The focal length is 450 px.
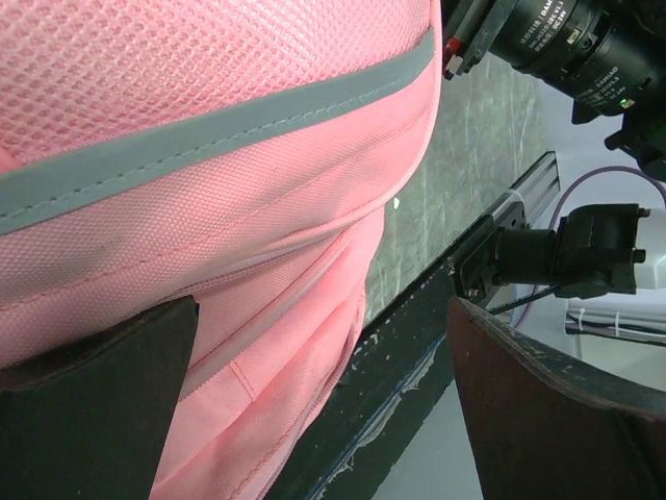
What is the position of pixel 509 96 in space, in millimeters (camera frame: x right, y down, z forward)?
(225, -196, 569)

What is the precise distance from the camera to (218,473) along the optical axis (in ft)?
0.58

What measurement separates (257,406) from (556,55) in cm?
24.3

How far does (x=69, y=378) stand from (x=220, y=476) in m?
0.12

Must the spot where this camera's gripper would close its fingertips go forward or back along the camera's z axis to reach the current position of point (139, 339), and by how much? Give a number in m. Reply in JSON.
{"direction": "back", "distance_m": 0.040}

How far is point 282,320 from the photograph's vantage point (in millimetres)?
184

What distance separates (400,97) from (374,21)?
0.03m

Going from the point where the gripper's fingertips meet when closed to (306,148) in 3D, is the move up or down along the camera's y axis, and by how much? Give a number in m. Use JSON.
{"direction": "up", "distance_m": 0.045}

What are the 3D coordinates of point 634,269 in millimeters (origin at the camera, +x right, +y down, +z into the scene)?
(273, 17, 401)

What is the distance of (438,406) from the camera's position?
43.0 centimetres

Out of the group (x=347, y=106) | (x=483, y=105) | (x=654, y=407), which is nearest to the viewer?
(x=654, y=407)

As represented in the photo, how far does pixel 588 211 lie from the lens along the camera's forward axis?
0.44m

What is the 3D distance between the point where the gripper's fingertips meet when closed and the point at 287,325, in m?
0.04

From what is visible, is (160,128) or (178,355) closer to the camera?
(160,128)

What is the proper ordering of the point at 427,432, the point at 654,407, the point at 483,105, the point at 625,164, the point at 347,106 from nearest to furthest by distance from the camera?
1. the point at 654,407
2. the point at 347,106
3. the point at 427,432
4. the point at 483,105
5. the point at 625,164

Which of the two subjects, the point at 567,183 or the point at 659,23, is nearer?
the point at 659,23

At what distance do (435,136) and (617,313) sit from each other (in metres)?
0.53

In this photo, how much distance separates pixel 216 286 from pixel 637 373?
1.01 m

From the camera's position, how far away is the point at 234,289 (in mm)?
157

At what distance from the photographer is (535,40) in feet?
0.80

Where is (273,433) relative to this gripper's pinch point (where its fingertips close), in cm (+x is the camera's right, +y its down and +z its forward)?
(-2.0, 5.8, 3.6)

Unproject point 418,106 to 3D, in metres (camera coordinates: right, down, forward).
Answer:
(0.030, -0.050, 0.158)

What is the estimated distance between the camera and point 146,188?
0.09 m

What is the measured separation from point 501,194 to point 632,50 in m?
0.32

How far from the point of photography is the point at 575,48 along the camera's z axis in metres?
0.24

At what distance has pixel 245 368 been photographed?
175 mm
